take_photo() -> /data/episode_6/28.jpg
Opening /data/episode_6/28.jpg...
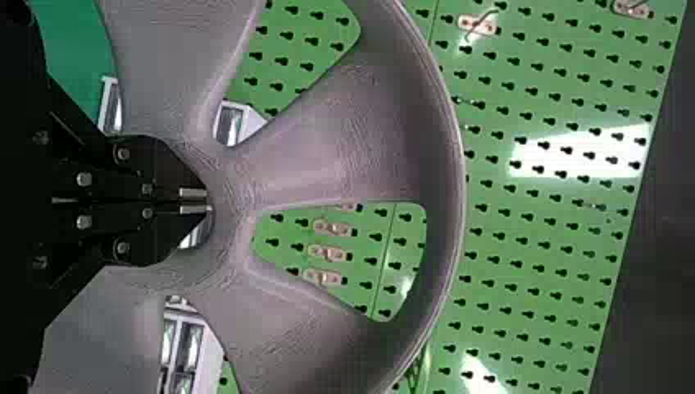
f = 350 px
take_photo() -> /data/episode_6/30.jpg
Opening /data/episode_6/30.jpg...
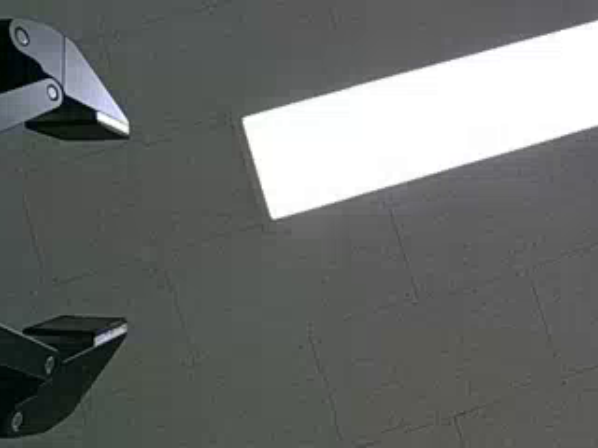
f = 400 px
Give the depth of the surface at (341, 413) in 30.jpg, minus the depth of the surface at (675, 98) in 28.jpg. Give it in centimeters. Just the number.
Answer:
22.4
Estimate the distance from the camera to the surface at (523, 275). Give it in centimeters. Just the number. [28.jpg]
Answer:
72.5
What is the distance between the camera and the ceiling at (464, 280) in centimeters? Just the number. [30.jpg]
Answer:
103.5
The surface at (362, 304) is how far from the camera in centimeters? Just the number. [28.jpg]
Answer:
71.3
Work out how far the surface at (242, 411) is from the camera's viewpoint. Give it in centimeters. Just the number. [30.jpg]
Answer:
98.6
